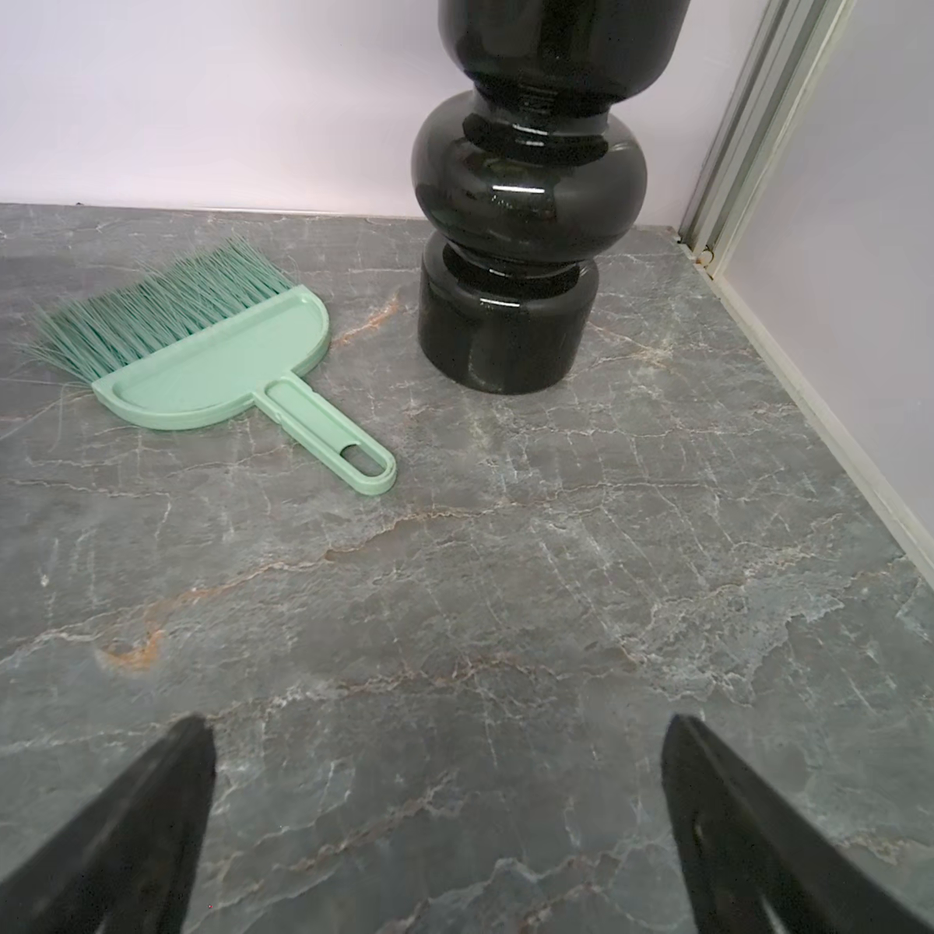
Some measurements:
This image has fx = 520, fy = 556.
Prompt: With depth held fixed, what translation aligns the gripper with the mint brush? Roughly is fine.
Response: 11 cm to the left / 1 cm up

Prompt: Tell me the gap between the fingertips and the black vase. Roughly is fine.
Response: 18 cm

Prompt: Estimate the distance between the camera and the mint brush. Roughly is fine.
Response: 26 cm

